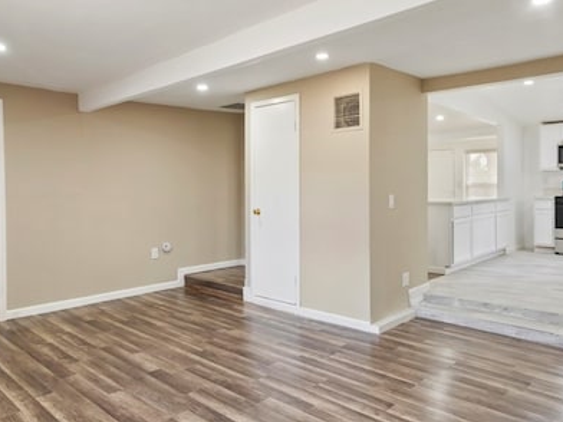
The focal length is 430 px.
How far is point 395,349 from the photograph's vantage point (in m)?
3.53

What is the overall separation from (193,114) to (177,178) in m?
0.94

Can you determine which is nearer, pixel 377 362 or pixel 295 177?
pixel 377 362

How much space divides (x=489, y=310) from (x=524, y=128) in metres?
5.13

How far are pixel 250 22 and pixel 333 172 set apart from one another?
1.68 m

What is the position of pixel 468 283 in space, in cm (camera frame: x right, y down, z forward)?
(211, 80, 482)

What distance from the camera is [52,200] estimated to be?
196 inches

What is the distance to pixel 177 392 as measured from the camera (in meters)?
2.93

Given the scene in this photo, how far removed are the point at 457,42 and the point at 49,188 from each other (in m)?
4.40

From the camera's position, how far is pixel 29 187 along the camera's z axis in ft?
15.8

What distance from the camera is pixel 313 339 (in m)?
3.81

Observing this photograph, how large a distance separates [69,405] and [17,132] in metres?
3.14

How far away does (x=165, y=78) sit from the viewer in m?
3.80

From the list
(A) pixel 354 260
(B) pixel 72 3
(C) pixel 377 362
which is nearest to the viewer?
(B) pixel 72 3

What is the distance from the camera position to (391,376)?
3036 millimetres

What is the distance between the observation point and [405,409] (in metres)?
2.59

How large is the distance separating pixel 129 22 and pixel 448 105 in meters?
4.12

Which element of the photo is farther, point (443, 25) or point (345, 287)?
point (345, 287)

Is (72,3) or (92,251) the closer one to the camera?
(72,3)

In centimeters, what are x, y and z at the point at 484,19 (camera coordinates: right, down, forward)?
(130, -122, 262)

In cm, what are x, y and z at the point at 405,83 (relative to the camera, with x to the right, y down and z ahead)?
(124, -126, 416)

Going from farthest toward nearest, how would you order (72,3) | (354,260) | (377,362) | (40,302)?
(40,302)
(354,260)
(377,362)
(72,3)

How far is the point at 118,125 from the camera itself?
5.42 meters
